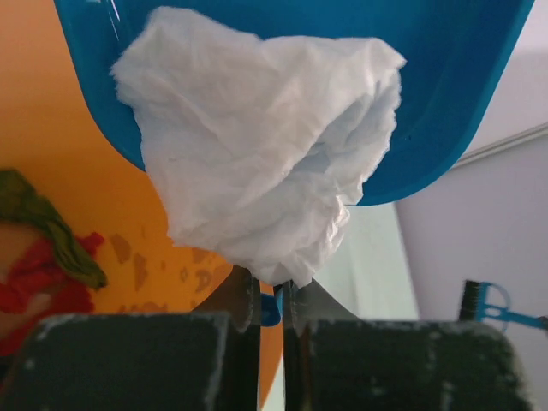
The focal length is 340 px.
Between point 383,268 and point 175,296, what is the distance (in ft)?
2.368

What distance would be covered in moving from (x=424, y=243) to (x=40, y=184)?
111.1cm

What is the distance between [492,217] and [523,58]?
46.8 centimetres

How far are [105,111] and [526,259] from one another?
3.762 feet

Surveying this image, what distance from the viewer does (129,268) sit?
0.308 m

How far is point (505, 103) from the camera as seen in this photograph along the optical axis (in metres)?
0.898

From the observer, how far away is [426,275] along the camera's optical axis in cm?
109.7

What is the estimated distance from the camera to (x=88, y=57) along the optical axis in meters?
0.098

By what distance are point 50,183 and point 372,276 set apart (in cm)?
70.0

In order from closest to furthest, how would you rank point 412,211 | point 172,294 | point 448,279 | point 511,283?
point 172,294 < point 511,283 < point 448,279 < point 412,211

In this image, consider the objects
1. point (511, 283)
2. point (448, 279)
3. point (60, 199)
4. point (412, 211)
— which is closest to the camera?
point (60, 199)

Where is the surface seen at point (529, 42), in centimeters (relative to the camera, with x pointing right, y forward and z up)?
(55.9, 72.6, 36.6)

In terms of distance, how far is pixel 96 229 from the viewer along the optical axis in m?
0.323

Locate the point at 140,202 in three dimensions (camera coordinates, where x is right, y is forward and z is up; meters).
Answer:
(-0.121, 0.295, 0.005)

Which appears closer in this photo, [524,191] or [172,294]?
[172,294]

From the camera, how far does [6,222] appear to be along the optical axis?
294 millimetres

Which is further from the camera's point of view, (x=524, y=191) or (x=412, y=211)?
(x=412, y=211)

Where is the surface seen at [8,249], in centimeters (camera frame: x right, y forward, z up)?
(-23.7, 28.9, -3.7)

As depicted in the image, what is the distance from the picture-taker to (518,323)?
1.916 feet

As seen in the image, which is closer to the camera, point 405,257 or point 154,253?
point 154,253

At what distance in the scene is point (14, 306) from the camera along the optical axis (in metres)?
0.278

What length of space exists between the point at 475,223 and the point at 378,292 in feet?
1.564

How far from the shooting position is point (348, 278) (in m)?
0.722
